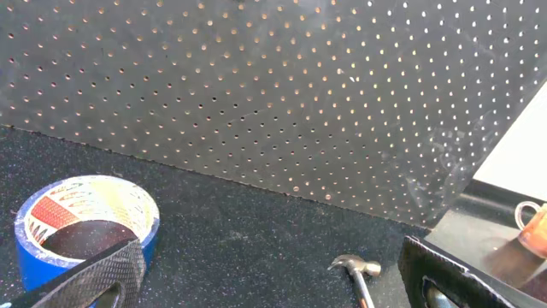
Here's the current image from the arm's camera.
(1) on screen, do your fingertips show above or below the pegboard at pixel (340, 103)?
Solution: In the frame, the fingertips are below the pegboard at pixel (340, 103).
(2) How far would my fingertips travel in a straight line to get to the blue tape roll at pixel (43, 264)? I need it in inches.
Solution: The gap is 6.3 inches.
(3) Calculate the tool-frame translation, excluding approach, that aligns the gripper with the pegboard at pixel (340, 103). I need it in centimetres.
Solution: Move the gripper 7.8 centimetres right and 3.1 centimetres down.
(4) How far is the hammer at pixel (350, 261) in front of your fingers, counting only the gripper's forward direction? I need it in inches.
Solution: That'd be 5.9 inches.
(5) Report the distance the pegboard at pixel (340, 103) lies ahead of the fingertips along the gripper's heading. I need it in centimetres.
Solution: Approx. 25.9 centimetres.
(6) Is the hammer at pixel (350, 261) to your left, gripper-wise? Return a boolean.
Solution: False
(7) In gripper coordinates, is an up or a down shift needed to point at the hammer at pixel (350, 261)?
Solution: For pointing at the hammer at pixel (350, 261), the required vertical shift in the tool frame is down.
